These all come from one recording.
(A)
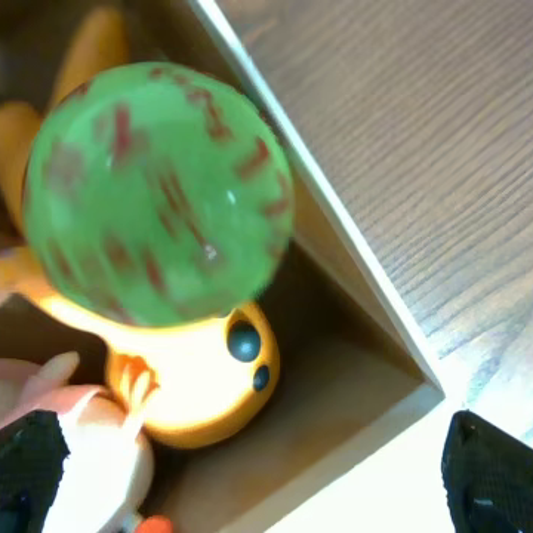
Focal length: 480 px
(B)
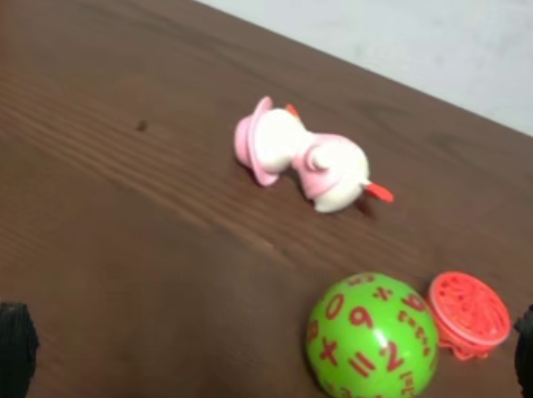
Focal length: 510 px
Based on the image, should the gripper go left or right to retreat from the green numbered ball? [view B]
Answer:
Left.
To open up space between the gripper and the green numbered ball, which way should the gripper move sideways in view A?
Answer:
Right.
